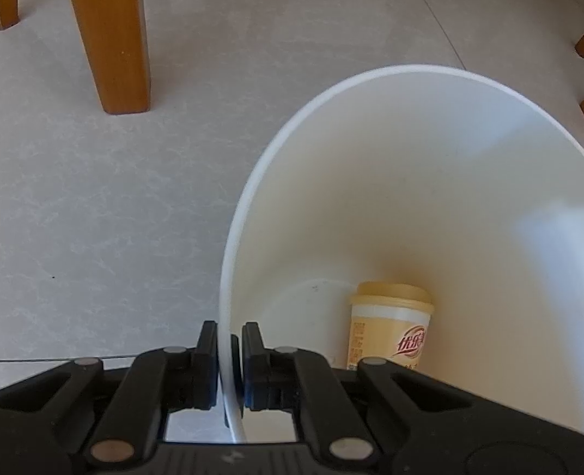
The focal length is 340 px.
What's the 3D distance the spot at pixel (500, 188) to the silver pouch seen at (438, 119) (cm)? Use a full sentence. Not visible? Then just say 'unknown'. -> unknown
What depth does the camera see the glossy pale marble-look tile floor seen at (61, 208) at (cm)? Use a full sentence. Not visible? Then just say 'unknown'. -> The distance from the camera to the glossy pale marble-look tile floor seen at (61, 208) is 29.6 cm.
